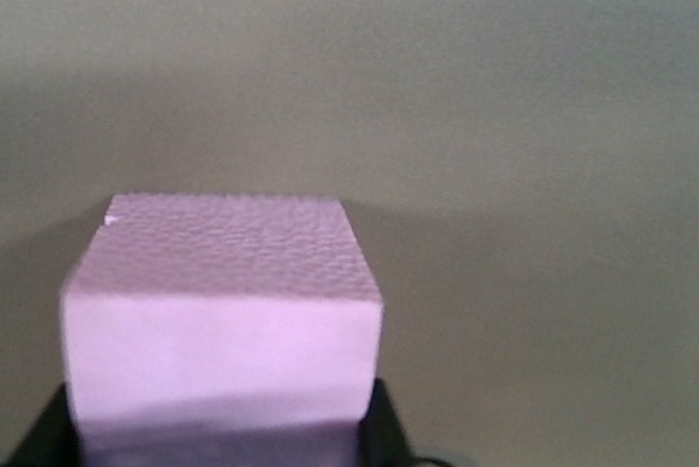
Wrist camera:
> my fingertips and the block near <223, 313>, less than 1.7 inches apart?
No.
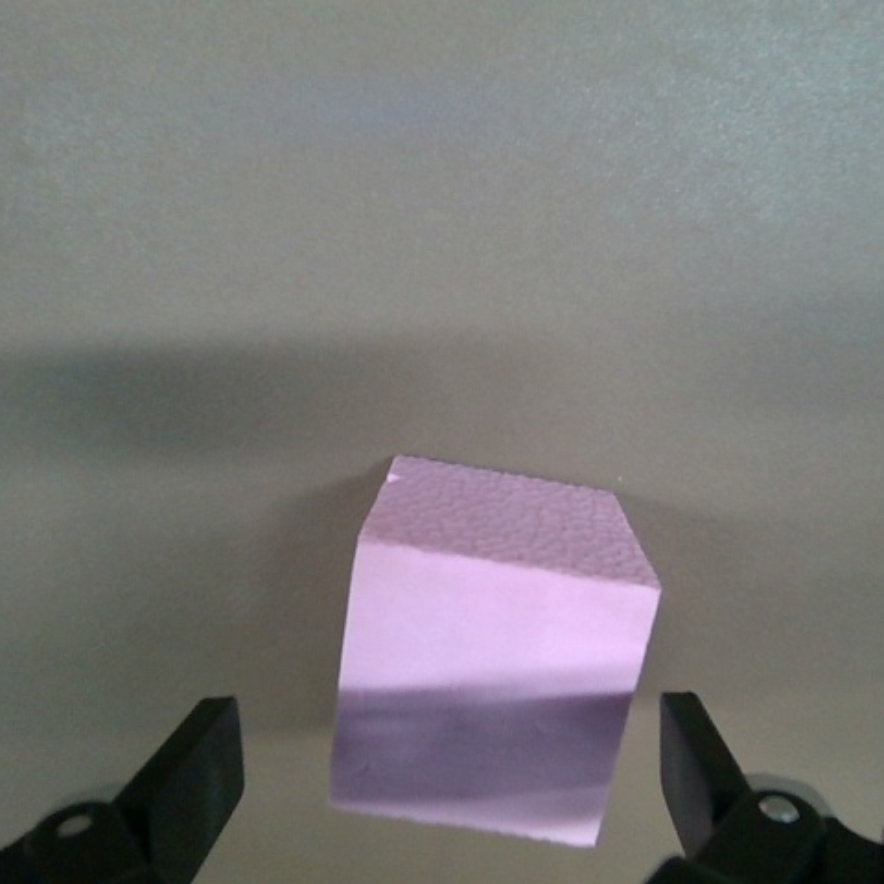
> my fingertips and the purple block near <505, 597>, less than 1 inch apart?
No.
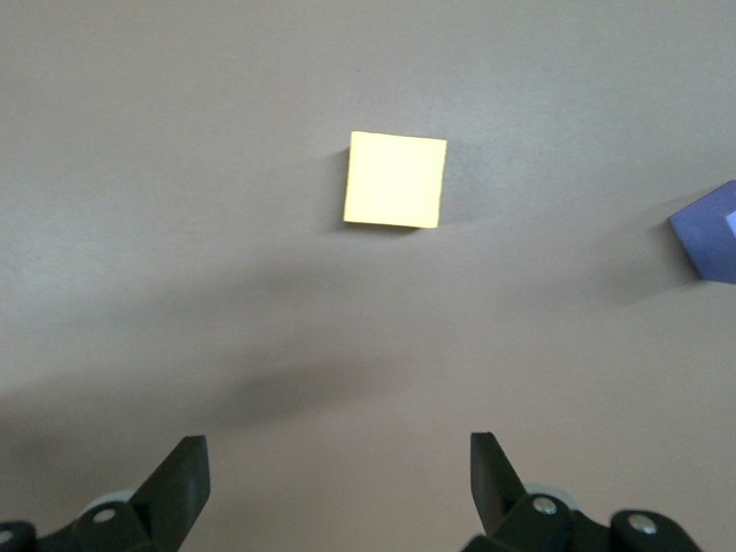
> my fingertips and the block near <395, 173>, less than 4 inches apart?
No.
